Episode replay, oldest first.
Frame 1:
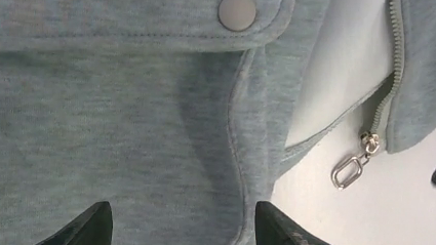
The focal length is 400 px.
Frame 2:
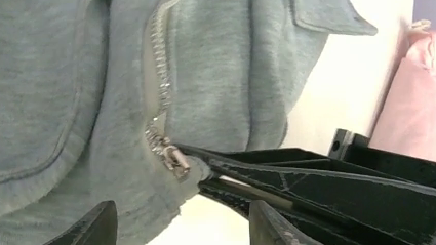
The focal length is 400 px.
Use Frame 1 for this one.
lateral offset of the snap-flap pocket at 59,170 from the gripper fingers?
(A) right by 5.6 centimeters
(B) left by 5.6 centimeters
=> B
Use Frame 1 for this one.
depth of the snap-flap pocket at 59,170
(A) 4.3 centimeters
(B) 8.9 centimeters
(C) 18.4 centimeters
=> C
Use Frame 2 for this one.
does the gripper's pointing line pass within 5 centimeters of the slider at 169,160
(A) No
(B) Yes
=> B
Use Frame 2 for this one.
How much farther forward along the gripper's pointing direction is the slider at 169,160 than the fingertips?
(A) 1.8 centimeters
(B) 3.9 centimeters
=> B
